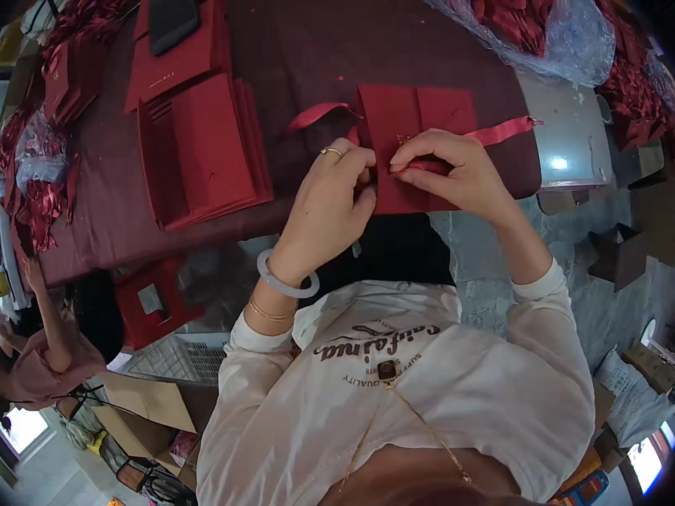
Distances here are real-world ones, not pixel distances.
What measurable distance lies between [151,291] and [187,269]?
13.29 inches

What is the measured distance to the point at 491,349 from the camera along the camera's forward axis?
21.3cm

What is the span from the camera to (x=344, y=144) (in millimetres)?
223

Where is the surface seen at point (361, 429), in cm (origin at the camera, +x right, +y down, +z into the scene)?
(2.2, 14.7, 17.8)

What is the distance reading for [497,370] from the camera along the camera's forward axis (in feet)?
0.616

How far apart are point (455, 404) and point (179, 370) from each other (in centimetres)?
165.2

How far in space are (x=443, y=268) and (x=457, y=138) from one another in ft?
1.400

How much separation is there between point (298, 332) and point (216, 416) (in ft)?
0.955

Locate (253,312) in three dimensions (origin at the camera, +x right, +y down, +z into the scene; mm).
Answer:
(-94, 67, 276)

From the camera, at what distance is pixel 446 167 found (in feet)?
0.727

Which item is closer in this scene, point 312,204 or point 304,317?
point 312,204

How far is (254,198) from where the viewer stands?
23.2 centimetres

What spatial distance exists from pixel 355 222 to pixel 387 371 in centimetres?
15.0

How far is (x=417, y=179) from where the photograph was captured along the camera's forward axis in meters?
0.233

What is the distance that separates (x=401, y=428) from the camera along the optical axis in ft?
0.558

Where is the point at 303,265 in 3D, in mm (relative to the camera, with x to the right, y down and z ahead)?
(-29, 11, 221)

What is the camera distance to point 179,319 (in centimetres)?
123.7

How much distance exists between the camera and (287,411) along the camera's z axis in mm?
206

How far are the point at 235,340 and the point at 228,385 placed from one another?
2.77 inches
